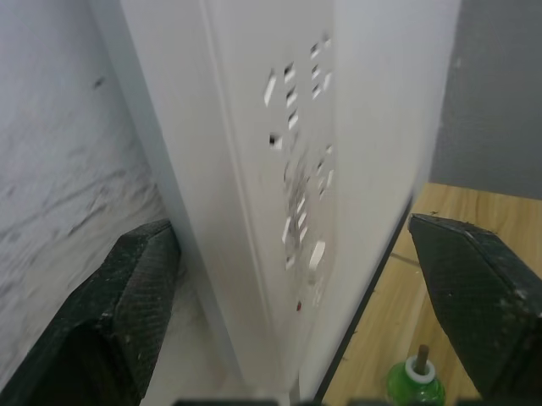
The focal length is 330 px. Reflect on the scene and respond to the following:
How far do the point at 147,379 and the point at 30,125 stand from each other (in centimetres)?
5.8

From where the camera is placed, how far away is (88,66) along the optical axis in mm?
73

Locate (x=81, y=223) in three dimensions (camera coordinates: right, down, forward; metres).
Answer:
(-0.047, 0.006, 0.083)

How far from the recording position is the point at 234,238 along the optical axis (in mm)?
85

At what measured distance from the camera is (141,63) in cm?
6.4

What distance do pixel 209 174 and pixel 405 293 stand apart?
0.365m

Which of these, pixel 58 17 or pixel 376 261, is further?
pixel 376 261

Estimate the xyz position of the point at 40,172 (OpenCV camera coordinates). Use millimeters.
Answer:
(-50, -6, 73)

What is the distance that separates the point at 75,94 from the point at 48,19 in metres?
0.014

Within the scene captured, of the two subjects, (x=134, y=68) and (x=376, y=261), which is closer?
(x=134, y=68)

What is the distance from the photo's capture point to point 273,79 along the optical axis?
0.083 metres

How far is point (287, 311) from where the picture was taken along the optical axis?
0.112 m

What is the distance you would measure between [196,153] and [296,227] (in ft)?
0.165

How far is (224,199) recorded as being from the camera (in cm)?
7.9

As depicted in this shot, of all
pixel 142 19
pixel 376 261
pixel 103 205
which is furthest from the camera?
pixel 376 261

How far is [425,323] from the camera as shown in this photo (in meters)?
0.340

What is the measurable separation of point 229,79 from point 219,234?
1.46 inches

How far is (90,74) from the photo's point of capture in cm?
7.4

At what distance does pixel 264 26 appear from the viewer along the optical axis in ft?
0.253

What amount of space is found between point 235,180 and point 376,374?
0.967ft

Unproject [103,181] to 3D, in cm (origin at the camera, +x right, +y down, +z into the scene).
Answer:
(-4.2, -0.5, 8.4)

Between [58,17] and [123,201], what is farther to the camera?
[123,201]

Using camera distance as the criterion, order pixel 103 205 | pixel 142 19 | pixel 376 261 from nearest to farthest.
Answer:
pixel 142 19 → pixel 103 205 → pixel 376 261
